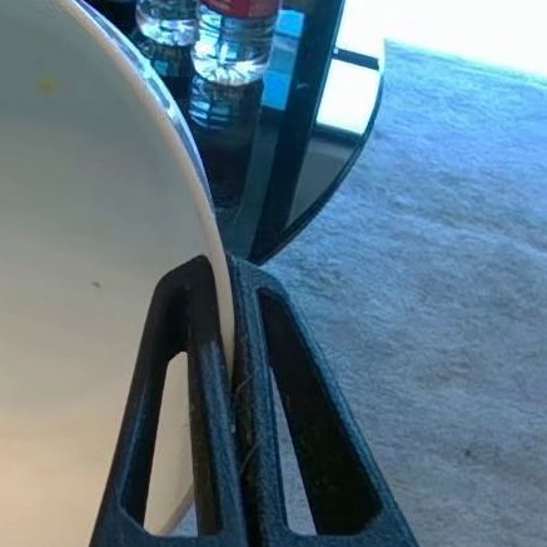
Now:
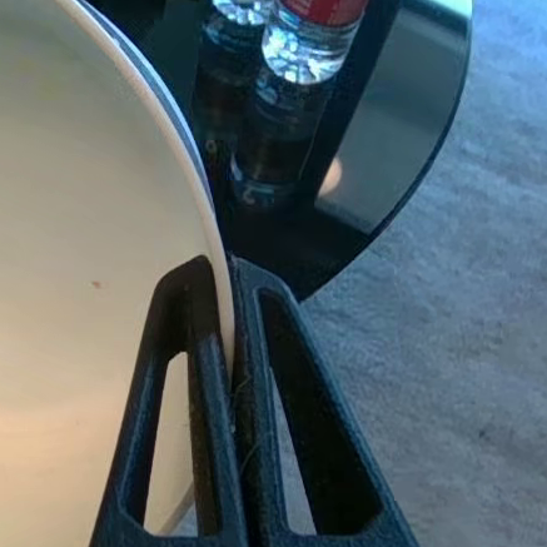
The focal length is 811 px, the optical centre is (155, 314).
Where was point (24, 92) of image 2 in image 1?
moved
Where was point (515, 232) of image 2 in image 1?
[459, 267]
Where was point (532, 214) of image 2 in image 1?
[472, 250]
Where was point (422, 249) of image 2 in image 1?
[374, 291]
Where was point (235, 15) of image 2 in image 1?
[163, 38]
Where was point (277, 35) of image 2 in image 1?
[204, 40]
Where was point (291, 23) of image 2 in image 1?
[215, 23]
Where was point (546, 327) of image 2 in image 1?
[507, 348]
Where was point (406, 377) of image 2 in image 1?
[381, 409]
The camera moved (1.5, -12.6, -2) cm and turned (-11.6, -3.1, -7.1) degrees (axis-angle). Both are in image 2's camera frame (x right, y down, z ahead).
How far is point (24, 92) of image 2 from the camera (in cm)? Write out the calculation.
Match in image 1: it moved, so can't triangulate
Estimated depth ≈ 15.3 cm
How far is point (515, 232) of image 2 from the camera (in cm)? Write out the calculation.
Match in image 1: (459, 267)
Lens distortion: small
With the camera's turn undone = (459, 267) rotated by (11.6, 3.1, 7.1) degrees = (534, 139)
Shift in y = 139 - 232 = -93 px
Pixels from centre = 139 - 314 = -175 px
Depth = (focal length · move down - pixels from centre · move ahead) / shift = (811 · (-12.6) - (-175) · (-2)) / (-93) = (-10218.6 - 350) / (-93) = -10568.6 / (-93) = 113.6 cm
